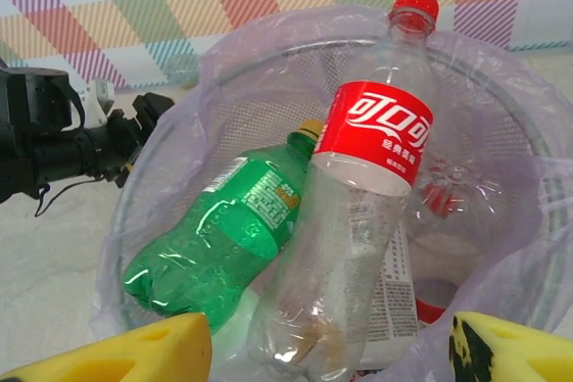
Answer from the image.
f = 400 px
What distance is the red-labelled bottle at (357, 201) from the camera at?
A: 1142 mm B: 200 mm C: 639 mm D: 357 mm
B
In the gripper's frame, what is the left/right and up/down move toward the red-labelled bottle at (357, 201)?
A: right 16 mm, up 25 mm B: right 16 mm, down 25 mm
B
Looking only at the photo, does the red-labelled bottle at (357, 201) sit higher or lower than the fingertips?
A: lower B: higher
B
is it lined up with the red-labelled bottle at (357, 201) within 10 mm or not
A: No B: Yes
A
